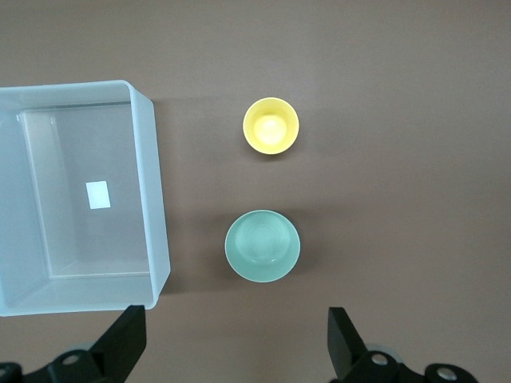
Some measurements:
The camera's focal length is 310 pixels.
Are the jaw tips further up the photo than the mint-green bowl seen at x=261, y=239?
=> no
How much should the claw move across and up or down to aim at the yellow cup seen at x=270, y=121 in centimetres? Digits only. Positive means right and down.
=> [3, -15]
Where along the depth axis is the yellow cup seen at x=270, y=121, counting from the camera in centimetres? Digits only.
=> 50
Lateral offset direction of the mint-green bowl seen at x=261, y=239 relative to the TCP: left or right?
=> right
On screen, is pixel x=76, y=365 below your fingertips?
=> yes
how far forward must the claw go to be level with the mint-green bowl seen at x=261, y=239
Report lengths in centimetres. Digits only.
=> 37
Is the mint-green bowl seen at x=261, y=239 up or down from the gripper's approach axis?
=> down
